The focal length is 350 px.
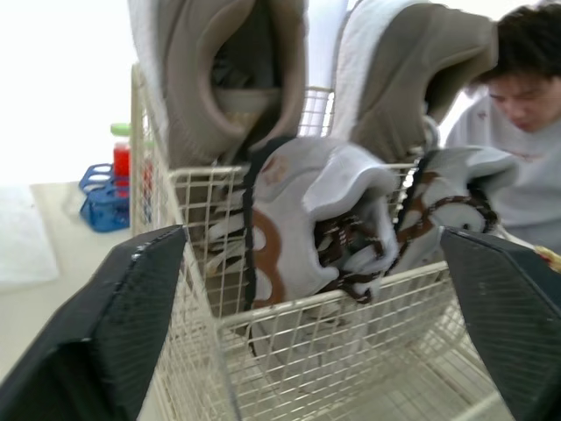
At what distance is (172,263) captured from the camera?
3.43 inches

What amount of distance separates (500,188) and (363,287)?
0.144 m

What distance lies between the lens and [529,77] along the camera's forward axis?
75.8cm

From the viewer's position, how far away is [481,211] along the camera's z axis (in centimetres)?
22.5

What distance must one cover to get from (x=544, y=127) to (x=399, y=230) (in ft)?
2.761

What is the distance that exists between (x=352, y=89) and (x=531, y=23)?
728 millimetres

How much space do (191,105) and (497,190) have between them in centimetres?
21.5

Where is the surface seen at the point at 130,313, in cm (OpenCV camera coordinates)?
(-2.8, 2.0, 6.5)

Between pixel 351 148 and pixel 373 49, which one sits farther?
pixel 373 49

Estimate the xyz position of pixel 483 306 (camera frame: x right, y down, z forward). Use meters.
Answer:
(0.048, 0.023, 0.080)

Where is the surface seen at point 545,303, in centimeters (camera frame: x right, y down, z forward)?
(4.8, 1.7, 6.2)

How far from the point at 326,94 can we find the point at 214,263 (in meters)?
0.183

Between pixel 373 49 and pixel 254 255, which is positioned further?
pixel 373 49

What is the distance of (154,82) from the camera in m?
0.183

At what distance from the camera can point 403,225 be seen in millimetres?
247

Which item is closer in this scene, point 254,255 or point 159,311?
point 159,311

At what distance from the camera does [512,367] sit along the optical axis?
2.75 inches

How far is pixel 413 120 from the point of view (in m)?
0.247

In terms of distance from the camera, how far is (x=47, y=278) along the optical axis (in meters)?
0.365

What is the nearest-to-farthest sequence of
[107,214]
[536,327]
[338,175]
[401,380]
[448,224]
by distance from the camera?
[536,327] → [338,175] → [448,224] → [401,380] → [107,214]

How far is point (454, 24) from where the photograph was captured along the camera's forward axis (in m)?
0.225

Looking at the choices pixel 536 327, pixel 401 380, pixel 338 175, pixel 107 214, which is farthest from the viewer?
pixel 107 214

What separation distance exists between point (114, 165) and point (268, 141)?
0.371 meters
